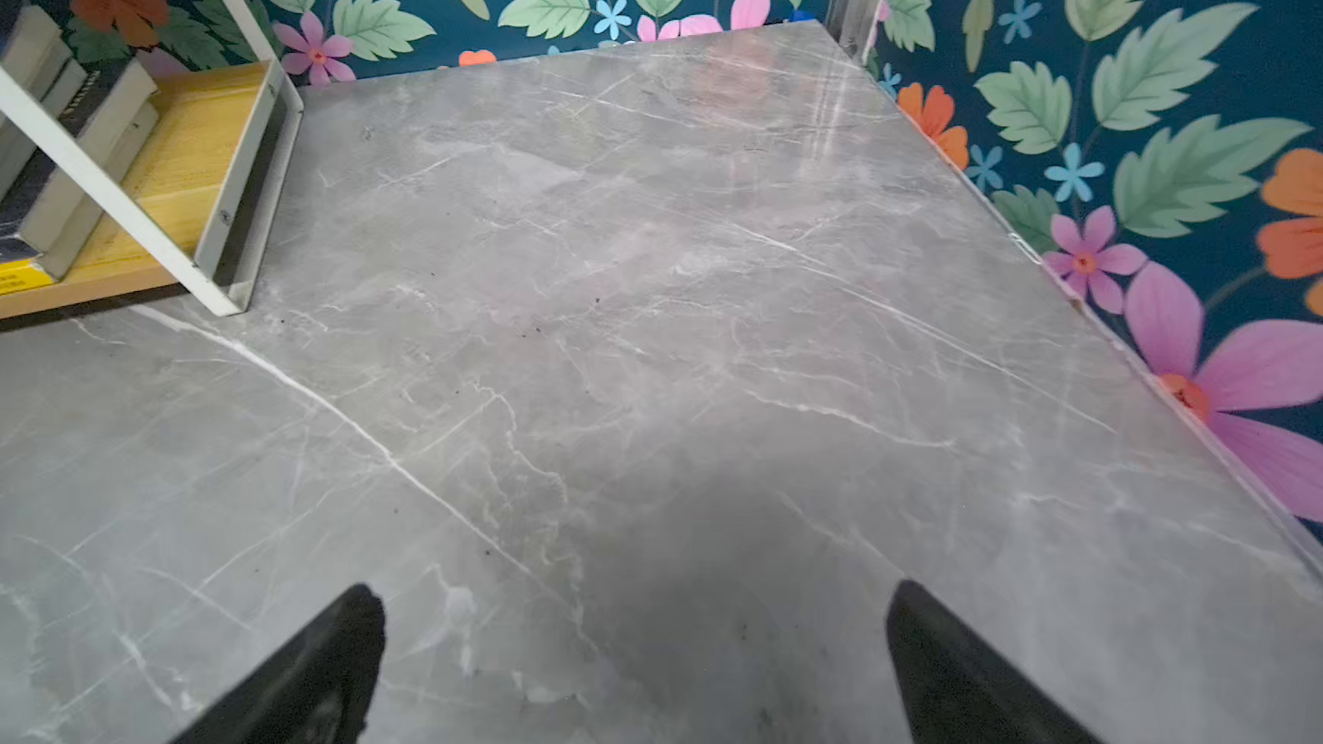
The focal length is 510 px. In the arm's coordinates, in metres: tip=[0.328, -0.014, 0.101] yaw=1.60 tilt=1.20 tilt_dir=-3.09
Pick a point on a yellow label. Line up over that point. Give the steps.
Yellow label: pixel (26, 280)
Where the gripper would land: (641, 690)
Offset right in the image ≈ -0.267 m
Offset up in the image ≈ 0.139 m
Image right, in the arm's axes = (cos(yaw), sin(yaw)) = (cos(1.60), sin(1.60)) = (-0.029, 1.000)
Image up, in the arm's axes = (-sin(yaw), cos(yaw)) = (-1.000, -0.029)
Move = offset right * image right + offset up * image up = -0.267 * (-0.029, 1.000) + 0.139 * (-1.000, -0.029) = (-0.131, -0.271) m
Goal = tip + move = (0.328, -0.014) + (-0.131, -0.271) = (0.197, -0.285) m
Distance to move = sqrt((-0.131)^2 + (-0.271)^2) = 0.301 m
Lined up before the move (within 0.02 m)? 0.301 >= 0.02, so no
